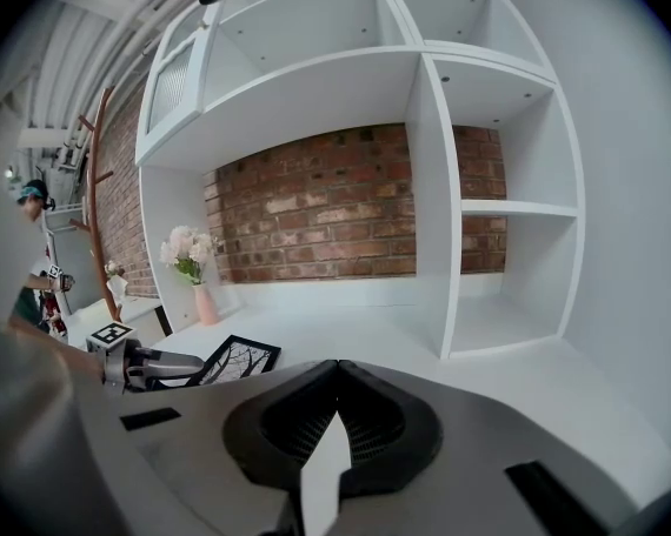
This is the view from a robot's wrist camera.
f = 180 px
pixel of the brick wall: <312, 213>
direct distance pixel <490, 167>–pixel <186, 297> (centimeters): 105.4
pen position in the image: Pen not found.
